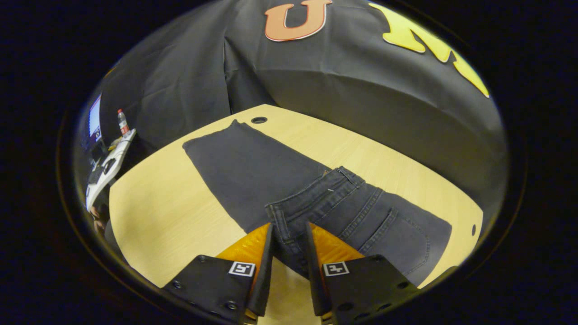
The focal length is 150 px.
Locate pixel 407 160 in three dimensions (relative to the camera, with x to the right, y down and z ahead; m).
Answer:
(0.363, -0.018, 0.341)

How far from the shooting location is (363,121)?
0.403 meters

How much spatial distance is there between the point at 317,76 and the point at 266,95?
1.081ft

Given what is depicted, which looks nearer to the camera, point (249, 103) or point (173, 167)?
point (173, 167)

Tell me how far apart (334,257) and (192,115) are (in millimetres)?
1100

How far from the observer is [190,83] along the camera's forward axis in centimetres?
63.9

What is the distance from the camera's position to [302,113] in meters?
0.565

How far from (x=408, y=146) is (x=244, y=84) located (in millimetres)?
802

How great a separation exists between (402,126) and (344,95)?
20.9 cm

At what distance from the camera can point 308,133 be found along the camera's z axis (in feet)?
1.418

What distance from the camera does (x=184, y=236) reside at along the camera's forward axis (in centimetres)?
17.1

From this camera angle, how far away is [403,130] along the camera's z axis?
0.319 m

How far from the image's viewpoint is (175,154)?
354 millimetres

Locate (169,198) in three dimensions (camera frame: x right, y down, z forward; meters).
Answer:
(-0.266, 0.082, 0.228)

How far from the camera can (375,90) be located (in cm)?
30.4

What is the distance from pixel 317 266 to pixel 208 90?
3.518ft

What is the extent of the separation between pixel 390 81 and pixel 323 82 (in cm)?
22.9

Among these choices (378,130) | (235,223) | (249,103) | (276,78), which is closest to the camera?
(235,223)

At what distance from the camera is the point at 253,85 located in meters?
0.627

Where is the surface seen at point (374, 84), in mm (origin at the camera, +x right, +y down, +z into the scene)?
(236, -259, 291)

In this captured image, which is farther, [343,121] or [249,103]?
[249,103]

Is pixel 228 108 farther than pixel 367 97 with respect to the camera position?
Yes

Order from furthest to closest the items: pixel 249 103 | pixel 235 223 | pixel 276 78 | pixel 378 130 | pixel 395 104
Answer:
1. pixel 249 103
2. pixel 276 78
3. pixel 378 130
4. pixel 395 104
5. pixel 235 223
